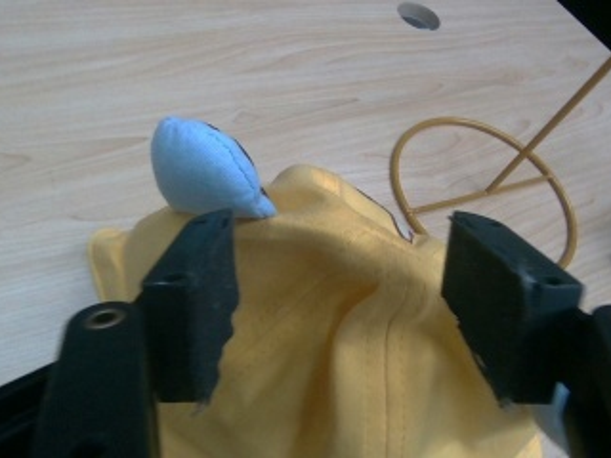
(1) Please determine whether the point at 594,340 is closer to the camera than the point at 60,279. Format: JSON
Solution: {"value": true}
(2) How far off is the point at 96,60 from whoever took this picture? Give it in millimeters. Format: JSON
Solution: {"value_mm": 311}
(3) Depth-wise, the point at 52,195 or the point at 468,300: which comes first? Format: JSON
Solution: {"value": "point at 468,300"}
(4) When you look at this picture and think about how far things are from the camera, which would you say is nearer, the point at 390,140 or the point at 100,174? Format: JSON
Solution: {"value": "point at 100,174"}
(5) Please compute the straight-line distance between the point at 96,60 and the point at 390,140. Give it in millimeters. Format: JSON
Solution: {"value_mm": 238}
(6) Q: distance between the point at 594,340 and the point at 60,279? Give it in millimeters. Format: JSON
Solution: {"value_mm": 239}
